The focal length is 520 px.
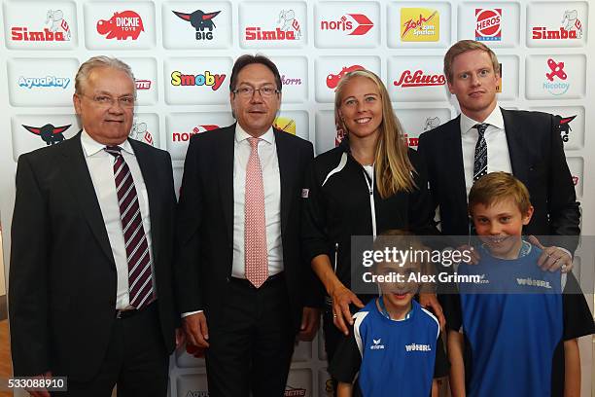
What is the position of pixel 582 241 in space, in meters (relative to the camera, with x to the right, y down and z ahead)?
(1.71, 0.26, 3.12)

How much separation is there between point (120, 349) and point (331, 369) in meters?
0.85

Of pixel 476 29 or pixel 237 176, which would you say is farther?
pixel 476 29

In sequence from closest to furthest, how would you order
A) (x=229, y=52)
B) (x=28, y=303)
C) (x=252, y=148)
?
(x=28, y=303) → (x=252, y=148) → (x=229, y=52)

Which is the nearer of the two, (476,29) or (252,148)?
(252,148)

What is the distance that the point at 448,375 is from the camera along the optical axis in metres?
1.97

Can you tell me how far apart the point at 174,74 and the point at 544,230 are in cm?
199

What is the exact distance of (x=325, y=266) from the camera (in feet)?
6.91

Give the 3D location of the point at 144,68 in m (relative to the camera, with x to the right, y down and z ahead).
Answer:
(-0.82, -0.69, 2.78)

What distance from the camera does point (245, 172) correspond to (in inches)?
91.9

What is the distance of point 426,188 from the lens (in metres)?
2.18

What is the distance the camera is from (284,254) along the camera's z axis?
7.56ft

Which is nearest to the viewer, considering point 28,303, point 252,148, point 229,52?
point 28,303

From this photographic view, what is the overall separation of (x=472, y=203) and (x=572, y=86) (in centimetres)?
148

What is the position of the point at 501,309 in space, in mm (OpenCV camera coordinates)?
(745, 407, 1902)

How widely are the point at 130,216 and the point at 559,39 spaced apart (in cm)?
252

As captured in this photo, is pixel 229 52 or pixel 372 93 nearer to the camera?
pixel 372 93

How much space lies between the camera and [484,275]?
6.38 feet

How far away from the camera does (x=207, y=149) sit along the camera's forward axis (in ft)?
7.66

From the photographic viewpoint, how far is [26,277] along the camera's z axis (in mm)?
1994

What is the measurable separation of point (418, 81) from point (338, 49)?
0.48 m

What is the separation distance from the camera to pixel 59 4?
2709 mm

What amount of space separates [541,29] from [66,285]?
109 inches
